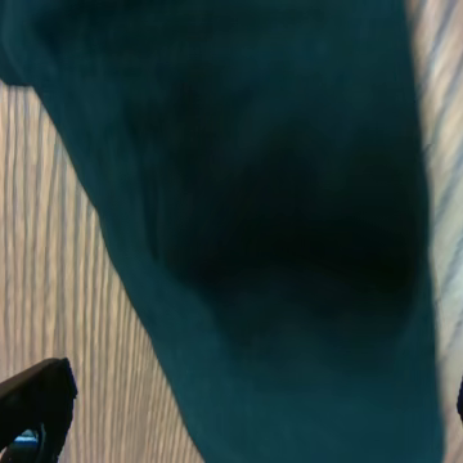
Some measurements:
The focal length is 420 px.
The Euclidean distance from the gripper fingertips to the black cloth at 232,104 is 9 centimetres.
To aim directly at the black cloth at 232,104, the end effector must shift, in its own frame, up.
